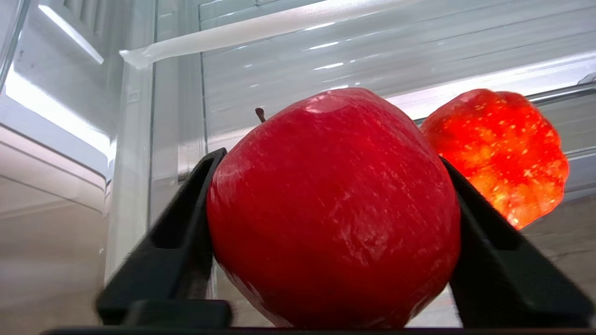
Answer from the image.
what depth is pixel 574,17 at It's 248 mm away.
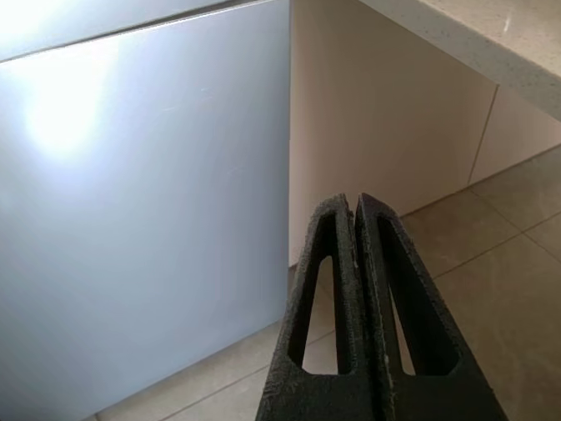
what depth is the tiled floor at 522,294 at It's 1346 mm away.
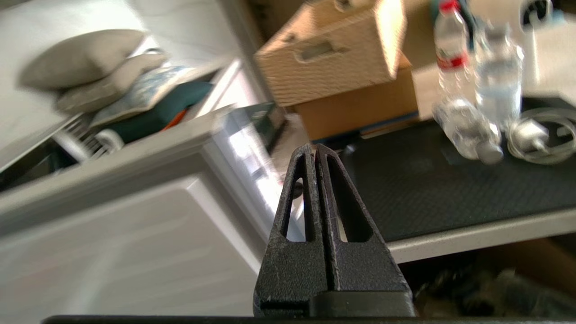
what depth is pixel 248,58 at It's 2194 mm away.
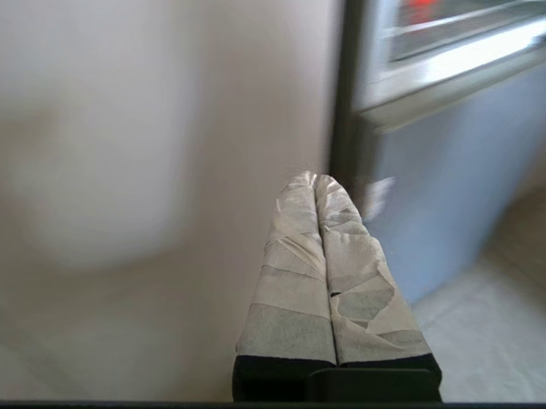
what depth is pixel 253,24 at It's 416 mm away.
